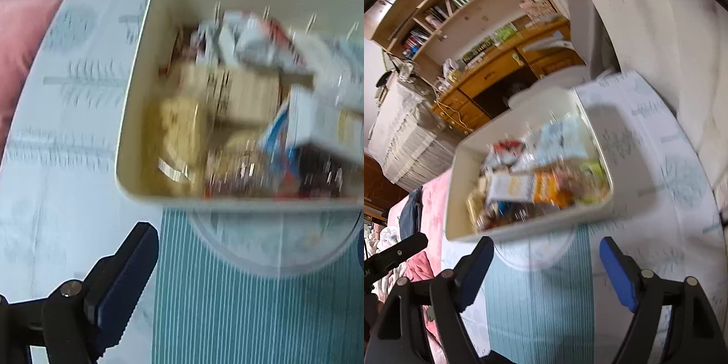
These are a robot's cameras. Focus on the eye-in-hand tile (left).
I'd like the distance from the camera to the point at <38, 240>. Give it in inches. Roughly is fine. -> 12in
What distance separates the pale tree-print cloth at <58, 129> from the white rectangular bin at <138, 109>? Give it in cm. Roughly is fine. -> 13cm
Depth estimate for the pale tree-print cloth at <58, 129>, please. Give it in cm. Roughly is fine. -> 33cm
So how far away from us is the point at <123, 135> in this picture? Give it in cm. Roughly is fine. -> 23cm
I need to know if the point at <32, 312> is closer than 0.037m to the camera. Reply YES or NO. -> NO
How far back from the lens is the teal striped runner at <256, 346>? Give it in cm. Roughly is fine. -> 27cm
